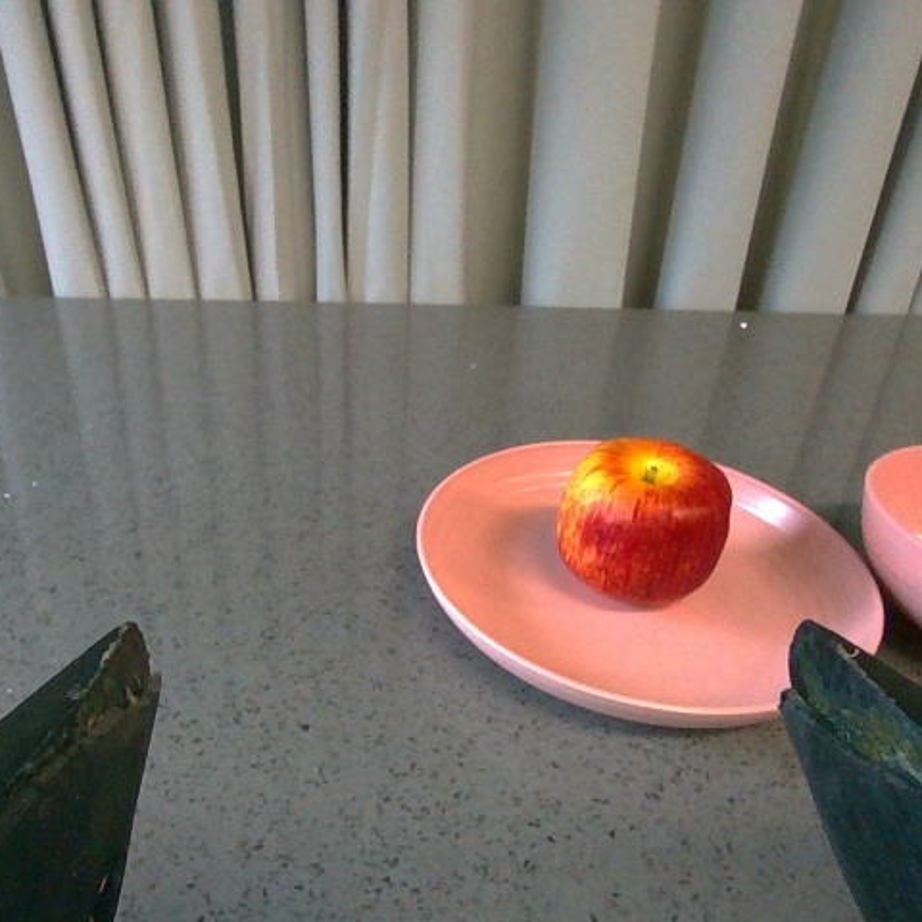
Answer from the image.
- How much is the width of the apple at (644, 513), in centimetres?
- approximately 6.7 centimetres
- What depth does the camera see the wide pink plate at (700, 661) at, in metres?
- approximately 0.309 metres
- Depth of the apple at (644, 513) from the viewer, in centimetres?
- approximately 30.2 centimetres
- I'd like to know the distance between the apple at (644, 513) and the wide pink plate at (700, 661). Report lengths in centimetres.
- approximately 6.6 centimetres
